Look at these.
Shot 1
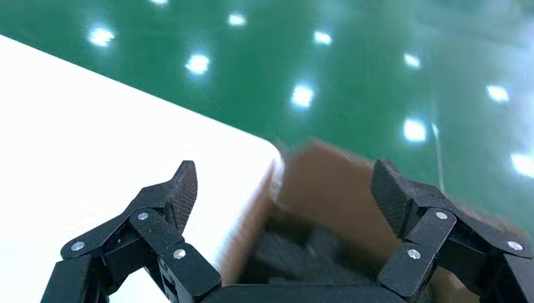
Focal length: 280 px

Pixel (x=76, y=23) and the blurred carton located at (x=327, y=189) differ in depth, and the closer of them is the blurred carton located at (x=327, y=189).
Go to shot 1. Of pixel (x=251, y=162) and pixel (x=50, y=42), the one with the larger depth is pixel (x=50, y=42).
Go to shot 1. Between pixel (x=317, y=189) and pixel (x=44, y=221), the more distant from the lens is pixel (x=44, y=221).
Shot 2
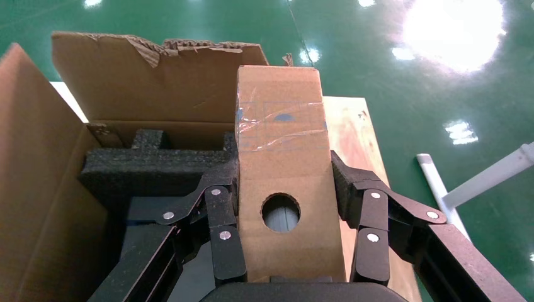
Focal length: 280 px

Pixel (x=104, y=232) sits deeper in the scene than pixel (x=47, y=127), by 0.135 m.
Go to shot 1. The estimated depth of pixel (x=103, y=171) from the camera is 0.479 m.
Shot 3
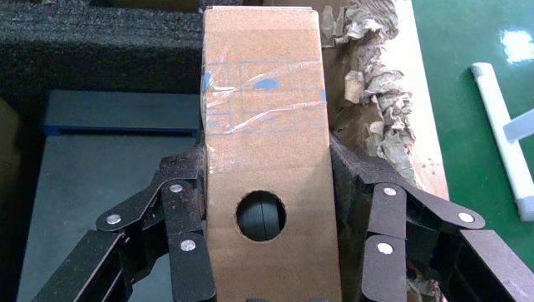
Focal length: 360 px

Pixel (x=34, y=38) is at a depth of 0.286 m.
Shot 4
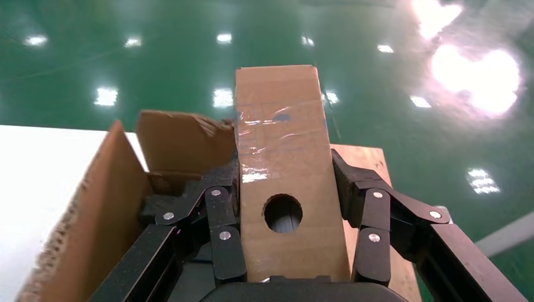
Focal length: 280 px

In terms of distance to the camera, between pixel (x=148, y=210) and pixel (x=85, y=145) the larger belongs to pixel (x=85, y=145).
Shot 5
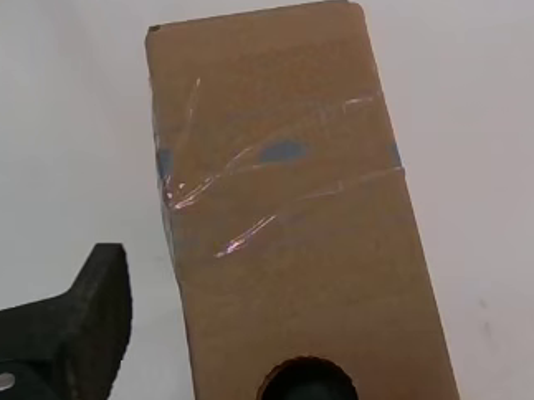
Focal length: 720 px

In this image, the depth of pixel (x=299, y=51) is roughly 0.167 m.
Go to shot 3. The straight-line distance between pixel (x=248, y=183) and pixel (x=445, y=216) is 0.068 m.
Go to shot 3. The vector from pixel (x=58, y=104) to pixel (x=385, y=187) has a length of 0.341 m.
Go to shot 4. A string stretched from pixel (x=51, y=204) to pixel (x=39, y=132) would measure 0.197 m.
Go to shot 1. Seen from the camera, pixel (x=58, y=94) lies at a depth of 0.557 m.
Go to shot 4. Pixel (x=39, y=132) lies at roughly 0.606 m from the camera.
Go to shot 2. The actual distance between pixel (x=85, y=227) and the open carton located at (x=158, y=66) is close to 0.267 m.
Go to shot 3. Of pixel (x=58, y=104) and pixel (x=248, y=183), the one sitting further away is pixel (x=58, y=104).
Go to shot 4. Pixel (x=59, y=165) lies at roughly 0.564 m from the camera.
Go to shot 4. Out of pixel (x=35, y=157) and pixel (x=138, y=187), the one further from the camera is pixel (x=35, y=157).
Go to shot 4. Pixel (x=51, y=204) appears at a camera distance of 0.515 m.
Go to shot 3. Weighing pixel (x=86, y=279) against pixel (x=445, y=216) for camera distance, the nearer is pixel (x=86, y=279).
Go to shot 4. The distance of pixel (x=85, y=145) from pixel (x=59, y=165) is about 0.063 m.
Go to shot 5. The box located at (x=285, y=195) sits 0.155 m from the camera.
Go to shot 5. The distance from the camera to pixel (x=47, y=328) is 0.119 m.
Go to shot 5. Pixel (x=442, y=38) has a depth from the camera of 0.453 m.
